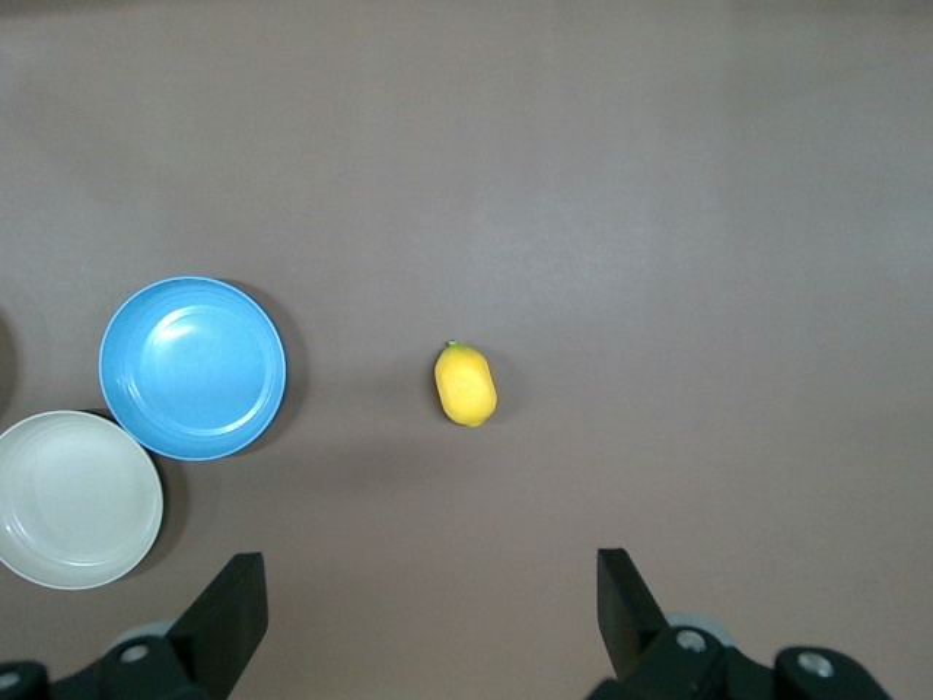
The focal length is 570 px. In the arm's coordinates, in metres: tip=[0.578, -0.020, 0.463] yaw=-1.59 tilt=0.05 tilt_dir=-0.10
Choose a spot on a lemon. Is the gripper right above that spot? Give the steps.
Lemon: pixel (461, 371)
Spot straight below the gripper: (453, 384)
Error right in the image: about 0.008 m
Error up in the image: about 0.013 m
Image right, in the arm's axes = (cos(yaw), sin(yaw)) = (cos(-1.59), sin(-1.59)) = (-0.019, -1.000)
Image up, in the arm's axes = (-sin(yaw), cos(yaw)) = (1.000, -0.019)
Move = error right * image right + error up * image up = 0.008 * (-0.019, -1.000) + 0.013 * (1.000, -0.019) = (0.013, -0.008) m
Target = tip + move = (0.578, -0.020) + (0.013, -0.008) = (0.591, -0.028) m
Length of the move = sqrt(0.013^2 + (-0.008)^2) = 0.015 m
Lined up (within 0.02 m)? 0.015 < 0.02, so yes
